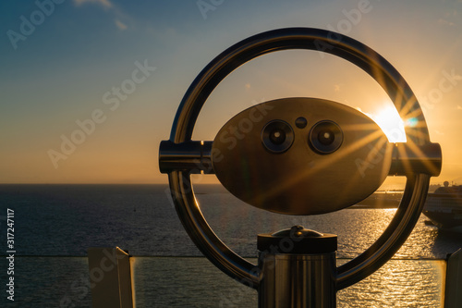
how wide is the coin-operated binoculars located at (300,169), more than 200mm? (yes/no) Yes.
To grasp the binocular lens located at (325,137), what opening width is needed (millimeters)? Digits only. 46
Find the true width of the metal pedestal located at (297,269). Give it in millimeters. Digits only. 111
